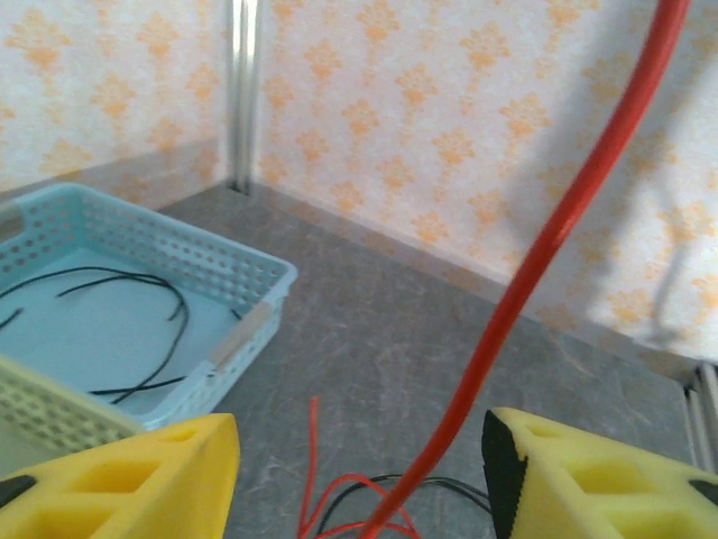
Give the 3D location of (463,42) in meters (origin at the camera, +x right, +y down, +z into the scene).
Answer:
(0.132, -0.273, 0.524)

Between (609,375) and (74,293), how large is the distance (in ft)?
1.962

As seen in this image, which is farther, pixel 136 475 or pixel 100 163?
pixel 100 163

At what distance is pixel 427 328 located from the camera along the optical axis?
51.8 cm

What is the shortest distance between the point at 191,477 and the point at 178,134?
2.100 ft

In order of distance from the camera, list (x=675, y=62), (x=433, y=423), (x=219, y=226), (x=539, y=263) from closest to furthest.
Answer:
(x=539, y=263) → (x=433, y=423) → (x=675, y=62) → (x=219, y=226)

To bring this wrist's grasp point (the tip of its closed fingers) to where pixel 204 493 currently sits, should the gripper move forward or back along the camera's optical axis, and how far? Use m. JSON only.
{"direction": "back", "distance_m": 0.017}

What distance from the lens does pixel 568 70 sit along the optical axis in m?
0.489

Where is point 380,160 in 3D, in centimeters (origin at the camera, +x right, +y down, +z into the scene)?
(4.0, -16.1, 64.3)

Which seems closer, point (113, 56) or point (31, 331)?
point (31, 331)

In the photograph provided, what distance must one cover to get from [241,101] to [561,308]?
22.15 inches

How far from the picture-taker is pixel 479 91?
0.541m

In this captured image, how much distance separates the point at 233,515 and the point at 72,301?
28.5 centimetres

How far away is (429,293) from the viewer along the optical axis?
1.891 feet

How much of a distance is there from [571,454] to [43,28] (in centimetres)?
55.8

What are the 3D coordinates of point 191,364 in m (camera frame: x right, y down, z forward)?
(-0.152, 0.088, 0.412)

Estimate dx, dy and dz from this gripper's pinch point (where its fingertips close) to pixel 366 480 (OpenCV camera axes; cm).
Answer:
(0.9, 13.1, 25.5)

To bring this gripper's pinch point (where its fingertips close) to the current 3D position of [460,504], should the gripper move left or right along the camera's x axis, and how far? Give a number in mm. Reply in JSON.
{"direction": "right", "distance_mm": 84}

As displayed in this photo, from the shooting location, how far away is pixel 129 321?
0.442 m

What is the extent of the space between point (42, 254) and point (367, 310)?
365 millimetres

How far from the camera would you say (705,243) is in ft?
1.640

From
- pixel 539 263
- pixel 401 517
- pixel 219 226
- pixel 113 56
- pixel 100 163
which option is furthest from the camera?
pixel 219 226

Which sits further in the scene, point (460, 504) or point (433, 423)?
point (433, 423)

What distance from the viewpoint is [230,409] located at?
384 mm

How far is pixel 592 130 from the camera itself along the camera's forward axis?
1.652 ft

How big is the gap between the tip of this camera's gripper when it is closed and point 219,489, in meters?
0.029

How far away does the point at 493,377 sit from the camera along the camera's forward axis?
1.545 feet
